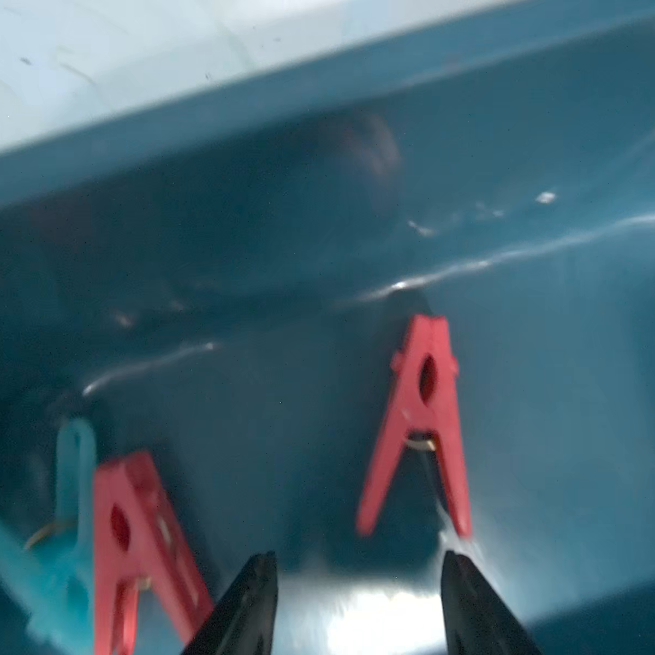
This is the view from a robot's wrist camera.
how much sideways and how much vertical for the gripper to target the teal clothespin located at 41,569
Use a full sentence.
The alignment correction needed for the teal clothespin located at 41,569 in the gripper frame is 0.085m to the left and 0.005m down.

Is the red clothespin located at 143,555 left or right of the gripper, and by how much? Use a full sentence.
The left-right offset of the red clothespin located at 143,555 with respect to the end effector is 0.057m to the left.

